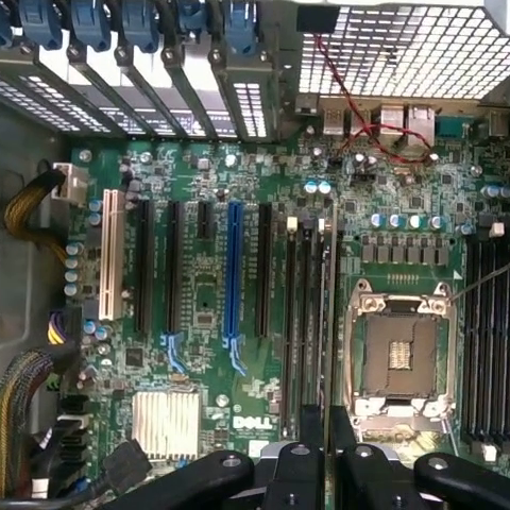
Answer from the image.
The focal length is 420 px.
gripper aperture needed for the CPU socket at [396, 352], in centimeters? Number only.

7.7

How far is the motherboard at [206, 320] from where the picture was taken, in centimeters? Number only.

28.8

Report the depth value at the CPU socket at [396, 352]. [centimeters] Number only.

28.9

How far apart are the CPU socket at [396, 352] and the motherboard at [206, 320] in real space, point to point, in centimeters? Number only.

13.3

